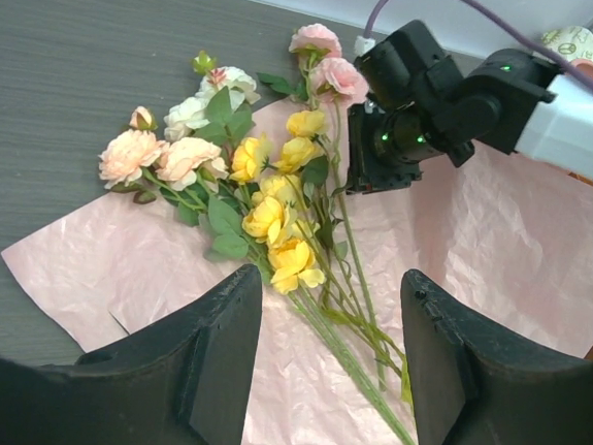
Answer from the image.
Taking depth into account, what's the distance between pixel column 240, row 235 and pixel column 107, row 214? 13.7 centimetres
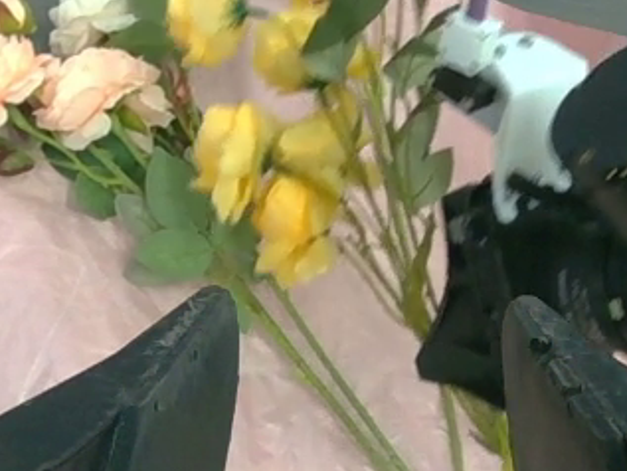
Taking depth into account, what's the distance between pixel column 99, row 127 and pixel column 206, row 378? 38.2 centimetres
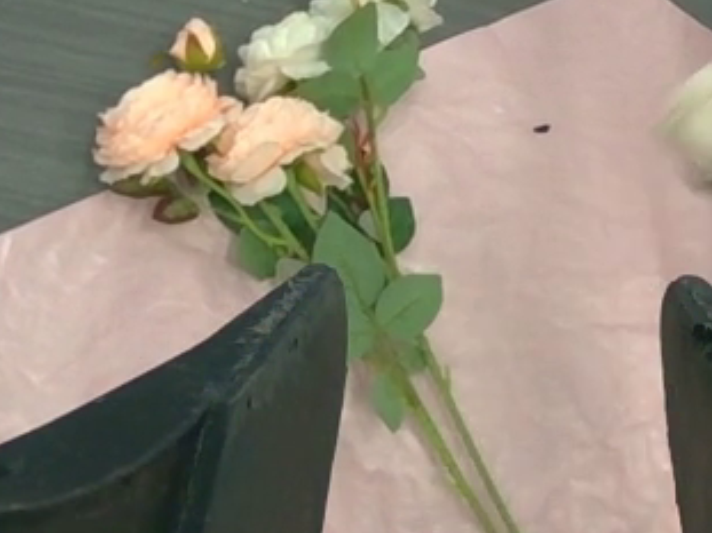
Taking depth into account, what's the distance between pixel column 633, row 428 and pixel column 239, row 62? 31.7 centimetres
